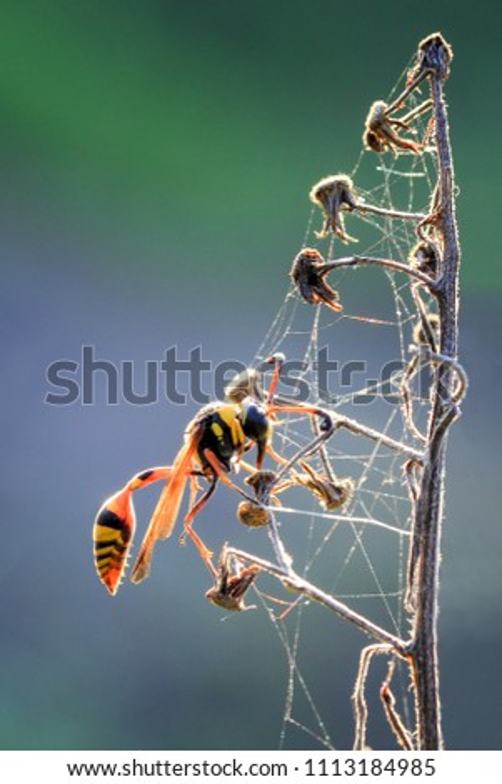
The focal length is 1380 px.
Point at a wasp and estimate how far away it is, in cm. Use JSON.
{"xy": [192, 464], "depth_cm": 15.7}
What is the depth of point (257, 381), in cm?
15.5
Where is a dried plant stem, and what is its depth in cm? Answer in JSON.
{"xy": [436, 449], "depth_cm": 13.0}
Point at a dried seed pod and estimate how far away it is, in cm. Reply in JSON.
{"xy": [230, 586], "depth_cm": 14.5}
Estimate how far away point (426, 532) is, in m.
0.130
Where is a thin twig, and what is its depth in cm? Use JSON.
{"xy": [324, 599], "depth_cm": 12.8}
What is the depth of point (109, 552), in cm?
16.1
